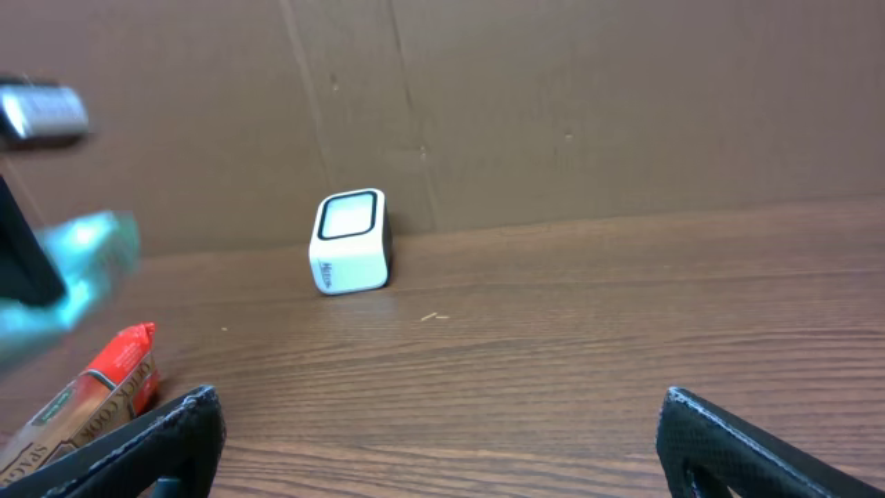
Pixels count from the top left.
[request] If an outpainting tool extended the scene outward past the long orange packet near (103, 400), away from the white barcode scanner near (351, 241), which border would grow, left or right?
[reply] left
[request] Sweeping the white barcode scanner closer to the long orange packet near (103, 400): fingers go on which side of the white barcode scanner, left or right, in the camera view?
[reply] right
[request] In a coordinate system for this image where y increases upward, would the white barcode scanner get a lower y value than the long orange packet near (103, 400)?
[reply] no
[request] Which is nearer to bumping into the top border of the picture: the long orange packet near (103, 400) or the white barcode scanner?
[reply] the white barcode scanner
